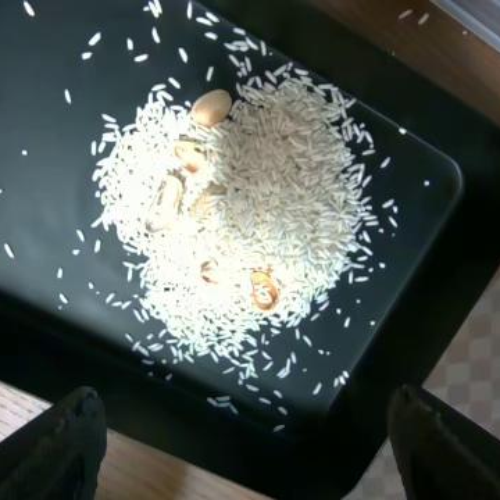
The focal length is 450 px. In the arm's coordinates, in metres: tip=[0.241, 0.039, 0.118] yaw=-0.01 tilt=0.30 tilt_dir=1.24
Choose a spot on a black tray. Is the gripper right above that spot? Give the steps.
Black tray: pixel (50, 349)
Going straight down, the gripper lands at: (216, 275)
Offset right in the image ≈ -0.079 m
Offset up in the image ≈ -0.035 m
Image right, in the arm's axes = (cos(yaw), sin(yaw)) = (cos(-0.01), sin(-0.01)) = (1.000, -0.010)
Image up, in the arm's axes = (-sin(yaw), cos(yaw)) = (0.010, 1.000)
Move = offset right · image right + offset up · image up = -0.079 · (1.000, -0.010) + (-0.035) · (0.010, 1.000) = (-0.079, -0.034) m
Goal = tip + move = (0.241, 0.039) + (-0.079, -0.034) = (0.162, 0.005) m
Distance to move = √((-0.079)² + (-0.034)²) = 0.086 m
Lined up (within 0.02 m)? 0.086 ≥ 0.02, so no
